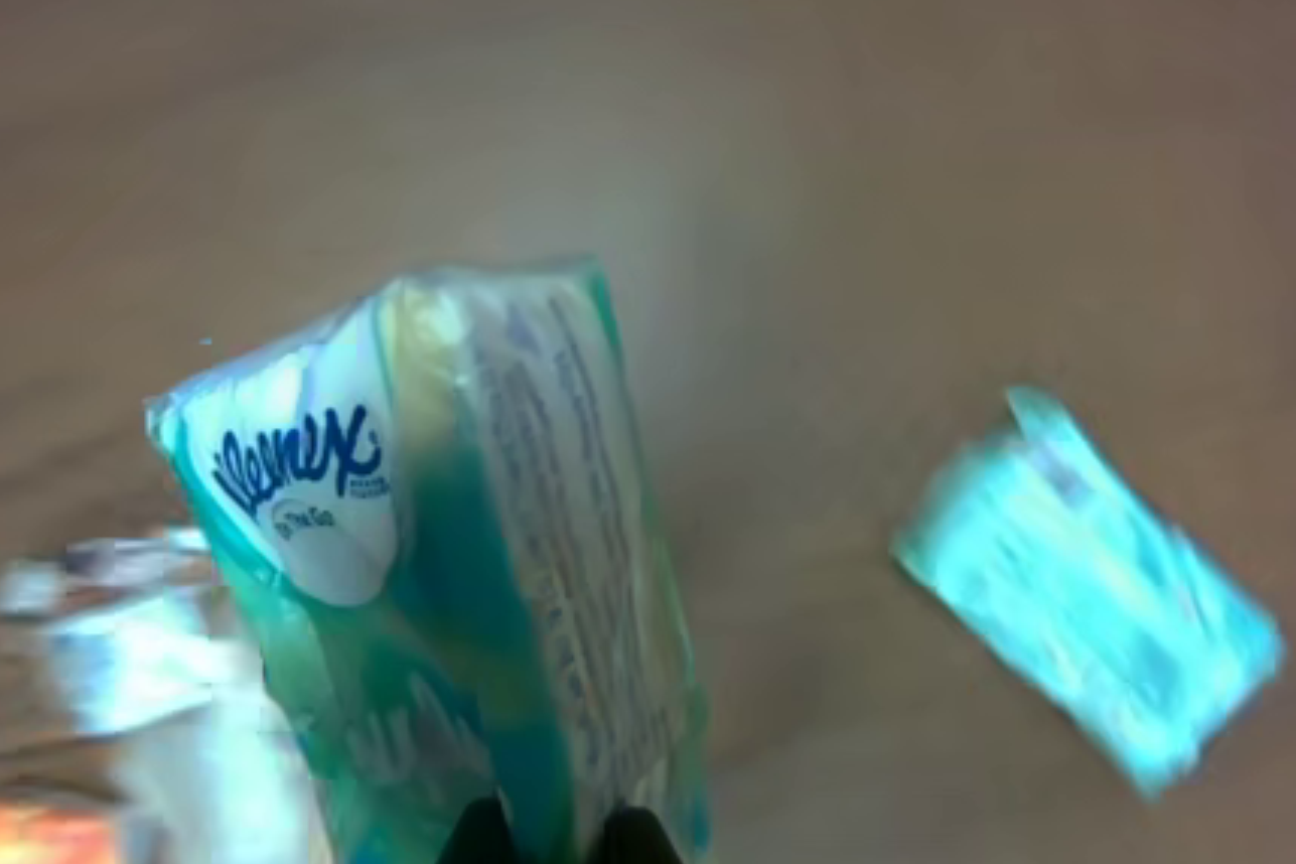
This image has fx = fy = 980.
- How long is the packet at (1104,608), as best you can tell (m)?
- 0.120 meters.
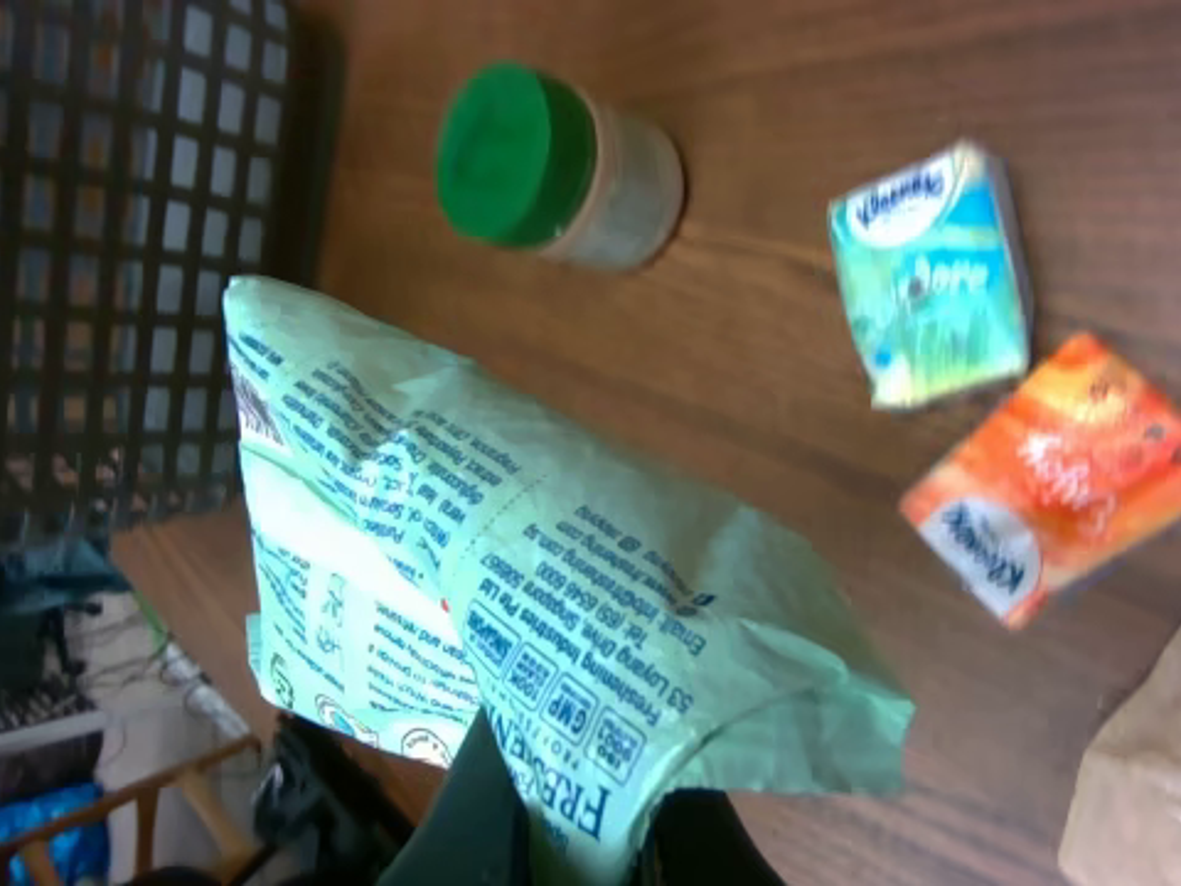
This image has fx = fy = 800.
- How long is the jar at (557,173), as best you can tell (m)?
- 0.100 meters.
